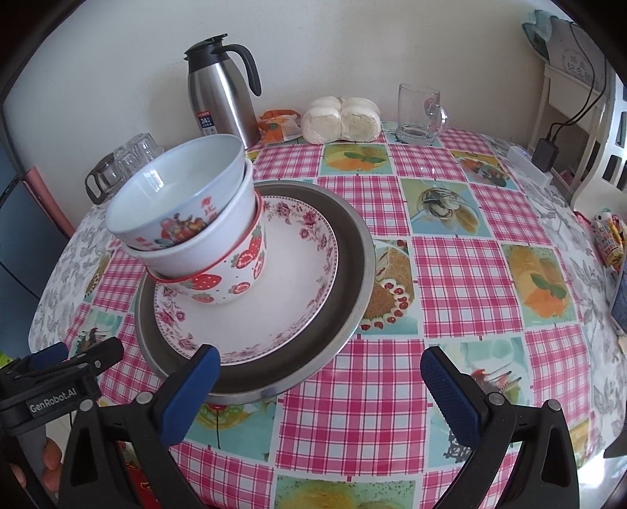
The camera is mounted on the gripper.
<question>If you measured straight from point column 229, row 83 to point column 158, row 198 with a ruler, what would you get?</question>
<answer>Approximately 35.9 centimeters.</answer>
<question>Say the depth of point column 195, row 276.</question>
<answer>14.6 centimeters, roughly.</answer>
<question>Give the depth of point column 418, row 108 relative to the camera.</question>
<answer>Somewhere near 33.2 centimeters.</answer>
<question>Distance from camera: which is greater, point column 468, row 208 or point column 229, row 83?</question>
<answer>Point column 229, row 83 is further away.</answer>
